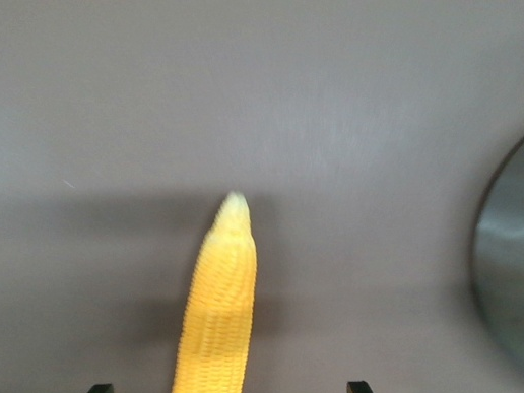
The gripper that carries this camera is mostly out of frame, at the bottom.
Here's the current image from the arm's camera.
Robot, is the corn at pixel column 213, row 344 under 200 mm from your finger tips? Reply YES or NO.
YES
